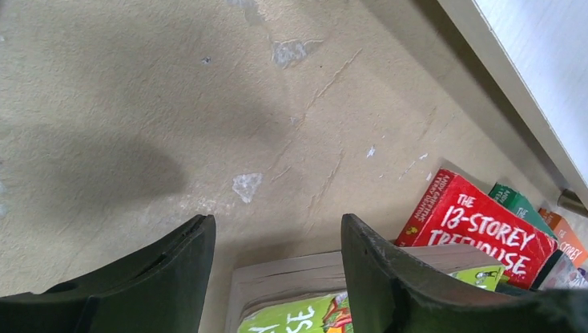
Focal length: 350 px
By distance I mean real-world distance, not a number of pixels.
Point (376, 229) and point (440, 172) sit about 69 millimeters from each other.
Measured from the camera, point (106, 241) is 153 millimeters away.
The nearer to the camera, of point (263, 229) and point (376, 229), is point (263, 229).
